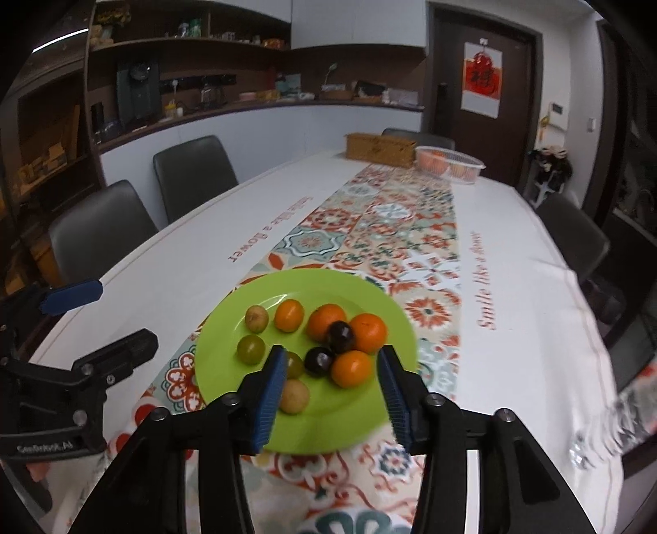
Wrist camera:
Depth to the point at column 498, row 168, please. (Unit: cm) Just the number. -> 168.5
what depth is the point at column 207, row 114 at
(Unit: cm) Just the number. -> 89.4
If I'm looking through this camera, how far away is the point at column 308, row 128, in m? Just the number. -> 1.696
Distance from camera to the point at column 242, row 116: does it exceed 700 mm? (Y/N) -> Y
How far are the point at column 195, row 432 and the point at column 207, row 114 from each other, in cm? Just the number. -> 130.2
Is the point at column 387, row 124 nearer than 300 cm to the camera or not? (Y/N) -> Y
